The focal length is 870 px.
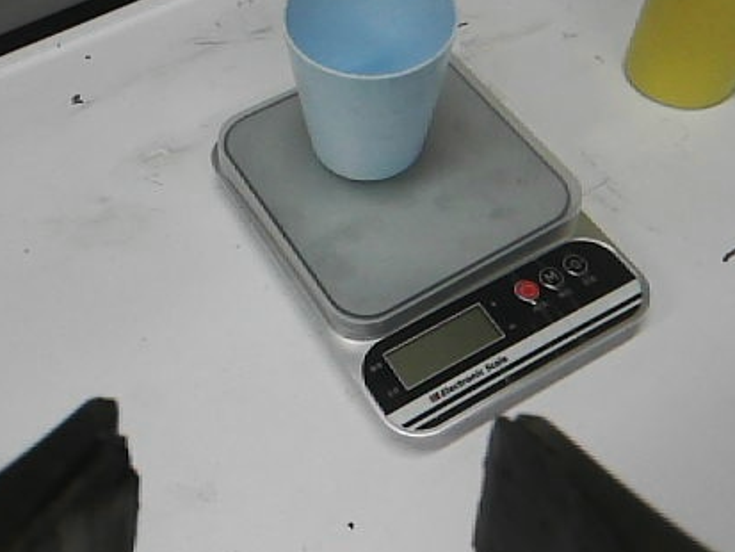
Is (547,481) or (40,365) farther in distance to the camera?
(40,365)

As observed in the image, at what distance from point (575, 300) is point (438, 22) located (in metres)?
0.14

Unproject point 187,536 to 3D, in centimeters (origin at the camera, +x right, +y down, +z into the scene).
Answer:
(-7.7, 11.2, 37.2)

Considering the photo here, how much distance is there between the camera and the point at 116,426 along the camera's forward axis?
111 millimetres

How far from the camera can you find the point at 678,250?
45.5 cm

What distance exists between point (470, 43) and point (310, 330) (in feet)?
0.73

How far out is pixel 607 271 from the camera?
0.42m

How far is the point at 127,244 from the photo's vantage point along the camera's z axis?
454 mm

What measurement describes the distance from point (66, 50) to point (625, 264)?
353 mm

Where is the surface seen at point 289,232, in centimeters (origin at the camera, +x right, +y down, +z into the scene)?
(-3.7, -2.1, 41.4)

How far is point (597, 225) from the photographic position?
46.4 centimetres

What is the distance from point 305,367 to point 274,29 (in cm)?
23.8

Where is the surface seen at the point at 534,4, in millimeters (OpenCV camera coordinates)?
(105, -172, 559)

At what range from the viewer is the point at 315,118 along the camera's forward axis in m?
0.40

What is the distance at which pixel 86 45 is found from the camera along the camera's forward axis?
53.4 cm

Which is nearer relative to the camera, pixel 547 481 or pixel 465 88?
pixel 547 481

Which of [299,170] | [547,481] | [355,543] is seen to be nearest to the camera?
[547,481]

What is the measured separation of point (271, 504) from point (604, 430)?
0.15 m

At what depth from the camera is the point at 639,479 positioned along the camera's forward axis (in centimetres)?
38.9

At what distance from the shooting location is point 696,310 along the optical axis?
43.6 centimetres

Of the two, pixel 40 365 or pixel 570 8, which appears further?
pixel 570 8

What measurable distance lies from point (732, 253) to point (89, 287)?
1.072 feet

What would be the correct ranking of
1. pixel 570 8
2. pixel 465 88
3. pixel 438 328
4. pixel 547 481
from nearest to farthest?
pixel 547 481, pixel 438 328, pixel 465 88, pixel 570 8
